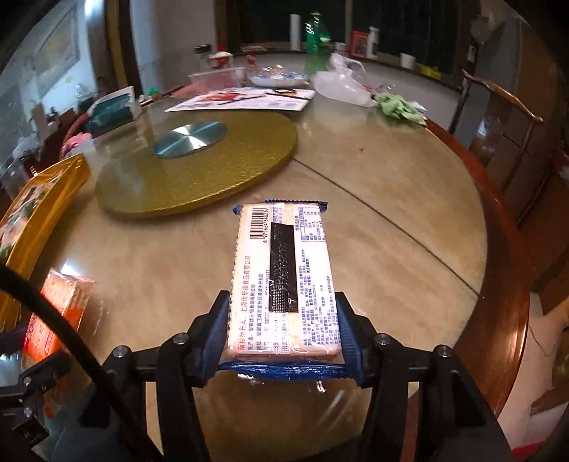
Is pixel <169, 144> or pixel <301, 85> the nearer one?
pixel <169, 144>

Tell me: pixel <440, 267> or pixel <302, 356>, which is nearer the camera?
pixel <302, 356>

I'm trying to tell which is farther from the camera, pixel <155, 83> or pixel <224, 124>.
pixel <155, 83>

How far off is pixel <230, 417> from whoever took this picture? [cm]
~9.9 centimetres

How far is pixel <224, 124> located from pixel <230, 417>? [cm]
~36.9 centimetres

